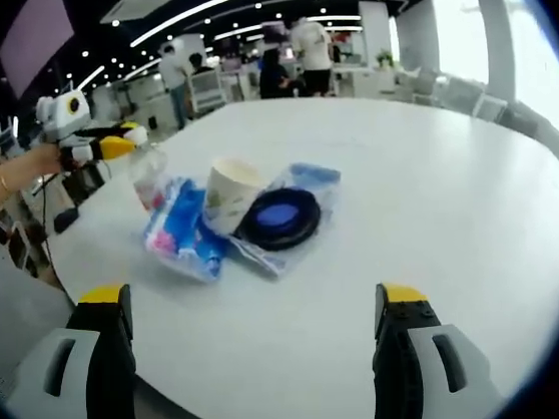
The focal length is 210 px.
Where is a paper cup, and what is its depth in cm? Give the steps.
Position in the image: (233, 185)
Opposite edges: (208, 182), (248, 209)
Apparent size = √((248 - 208)² + (209 - 182)²) = 48 px
Physical size ≈ 5.7 cm
Distance from the camera = focal length · physical size / apparent size = 210 · 5.7 / 48 = 24.9 cm
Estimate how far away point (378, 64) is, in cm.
233.2
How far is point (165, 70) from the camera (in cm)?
299.7
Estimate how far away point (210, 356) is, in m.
0.163
